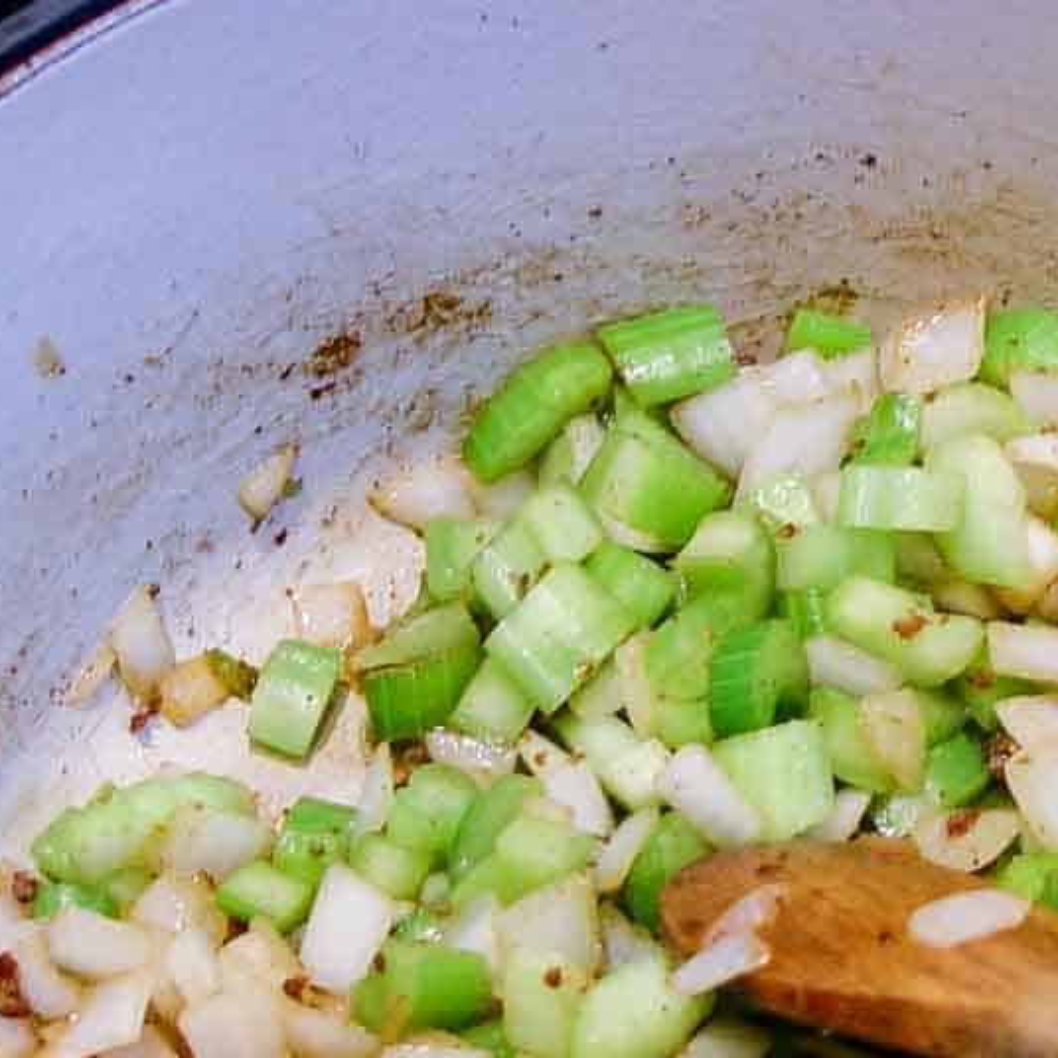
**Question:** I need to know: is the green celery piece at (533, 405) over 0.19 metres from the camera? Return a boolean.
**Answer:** True

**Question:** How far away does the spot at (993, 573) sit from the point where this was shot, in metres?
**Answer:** Approximately 0.397 metres.

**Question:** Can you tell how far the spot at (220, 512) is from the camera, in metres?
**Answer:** Its depth is about 0.413 metres.

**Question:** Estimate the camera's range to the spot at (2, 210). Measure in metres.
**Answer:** Around 0.360 metres.

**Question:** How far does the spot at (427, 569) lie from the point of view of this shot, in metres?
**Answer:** That's 0.413 metres.

